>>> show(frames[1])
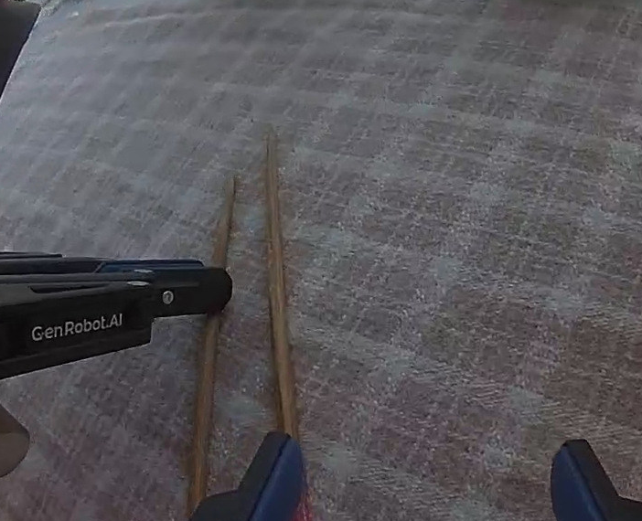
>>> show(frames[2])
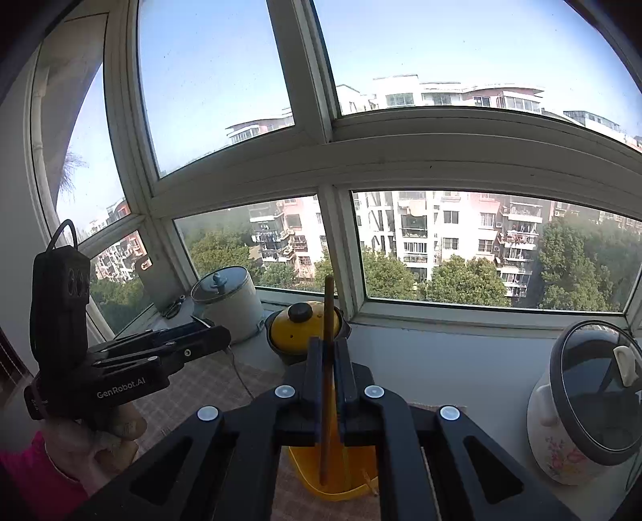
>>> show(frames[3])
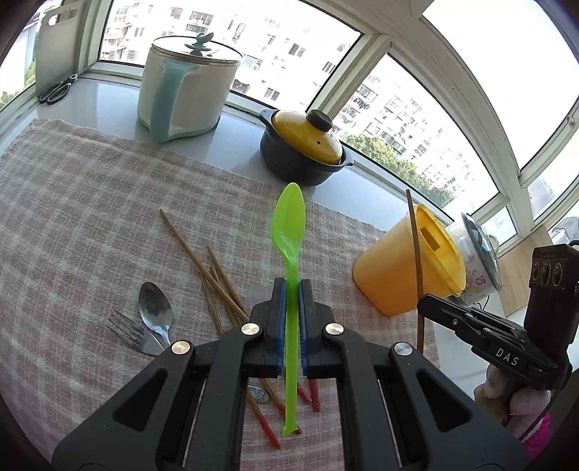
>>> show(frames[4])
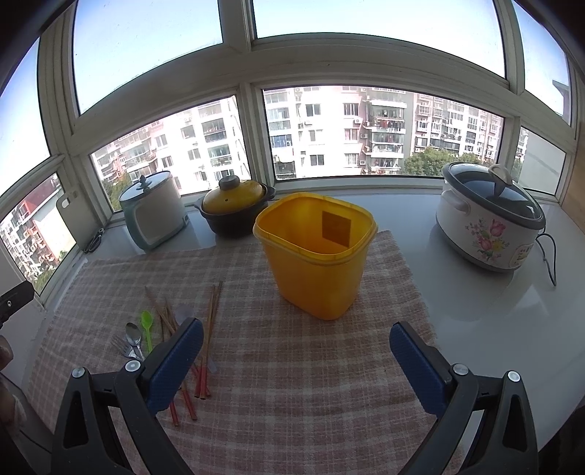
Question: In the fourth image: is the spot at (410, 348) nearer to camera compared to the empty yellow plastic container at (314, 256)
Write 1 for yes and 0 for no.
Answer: 1

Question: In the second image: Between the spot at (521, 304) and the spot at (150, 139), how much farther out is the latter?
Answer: 13.6 centimetres.

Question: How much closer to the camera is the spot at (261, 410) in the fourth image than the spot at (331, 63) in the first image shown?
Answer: 7.9 centimetres.

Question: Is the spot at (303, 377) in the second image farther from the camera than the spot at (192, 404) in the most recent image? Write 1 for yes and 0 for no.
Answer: 0

